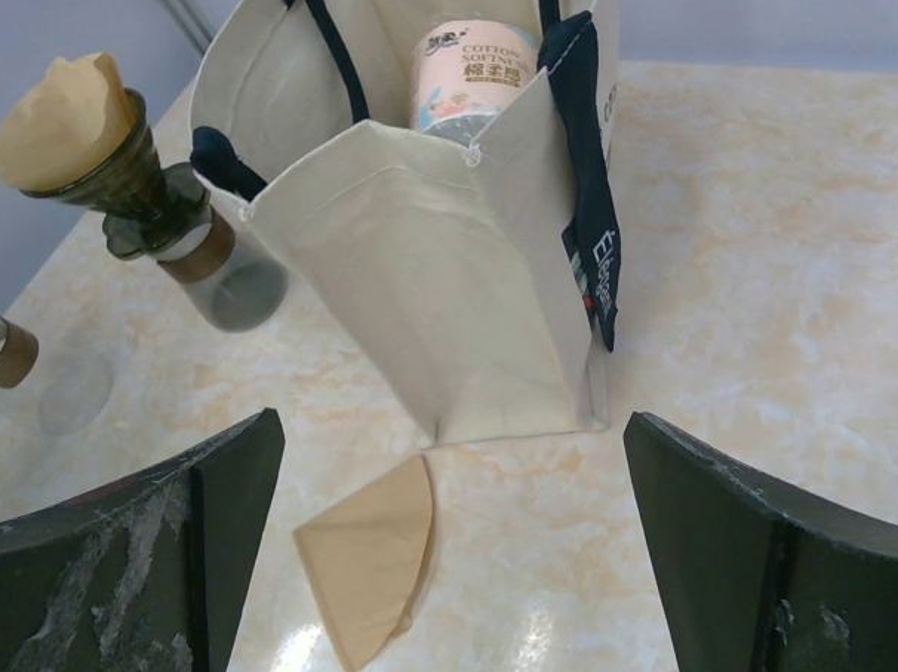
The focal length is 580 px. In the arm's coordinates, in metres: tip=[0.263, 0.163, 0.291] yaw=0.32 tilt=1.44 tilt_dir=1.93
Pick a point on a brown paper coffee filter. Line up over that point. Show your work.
Brown paper coffee filter: pixel (71, 120)
Where the gripper would land: (568, 595)
Offset right in the picture ~ -0.272 m
Offset up in the picture ~ 0.262 m
Picture right, in the arm's axes = (cos(yaw), sin(yaw)) = (cos(0.32), sin(0.32)) = (0.949, 0.315)
Picture up, in the arm's axes = (-sin(yaw), cos(yaw)) = (-0.315, 0.949)
Move = offset right * picture right + offset up * picture up = -0.272 * (0.949, 0.315) + 0.262 * (-0.315, 0.949) = (-0.341, 0.163) m
New position = tip + move = (0.263, 0.163) + (-0.341, 0.163) = (-0.078, 0.326) m
Length of the move = sqrt((-0.341)**2 + 0.163**2) = 0.378 m
Lined up before moving (within 0.02 m)? 0.378 >= 0.02, so no
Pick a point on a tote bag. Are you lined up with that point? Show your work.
Tote bag: pixel (424, 237)
Where the gripper would land: (568, 595)
Offset right in the picture ~ -0.042 m
Offset up in the picture ~ 0.152 m
Picture right, in the arm's axes = (cos(yaw), sin(yaw)) = (cos(0.32), sin(0.32)) = (0.949, 0.315)
Picture up, in the arm's axes = (-sin(yaw), cos(yaw)) = (-0.315, 0.949)
Move = offset right * picture right + offset up * picture up = -0.042 * (0.949, 0.315) + 0.152 * (-0.315, 0.949) = (-0.088, 0.131) m
New position = tip + move = (0.263, 0.163) + (-0.088, 0.131) = (0.175, 0.294) m
Length of the move = sqrt((-0.088)**2 + 0.131**2) = 0.158 m
Lined up (within 0.02 m)? 0.158 >= 0.02, so no
